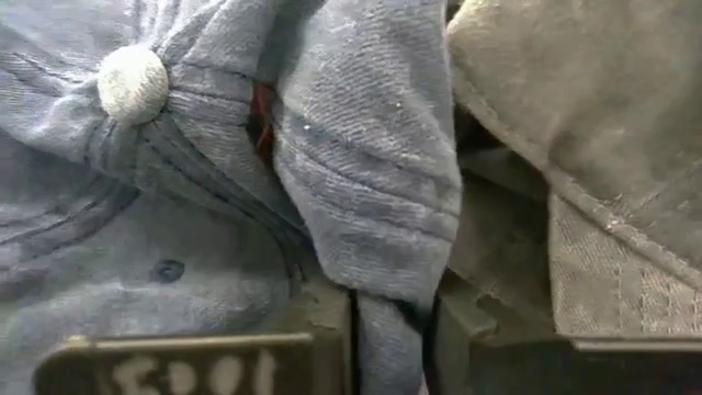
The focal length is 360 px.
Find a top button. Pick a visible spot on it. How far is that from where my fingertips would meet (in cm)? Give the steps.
Where the fingertips would meet: at (387, 262), depth ≈ 11.0 cm
Top button: at (133, 76), depth ≈ 10.2 cm
Forward = object depth - fingertip depth = 10.2 - 11.0 = -0.8 cm
Right of the fingertips ≈ -7.4 cm
Down from the fingertips ≈ -5.5 cm
Straight-line distance = √(forward² + right² + down²) = √((-0.8)² + (-7.4)² + (-5.5)²) = 9.3 cm
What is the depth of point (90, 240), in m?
0.130
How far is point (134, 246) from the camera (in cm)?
12.9
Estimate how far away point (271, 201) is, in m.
0.109
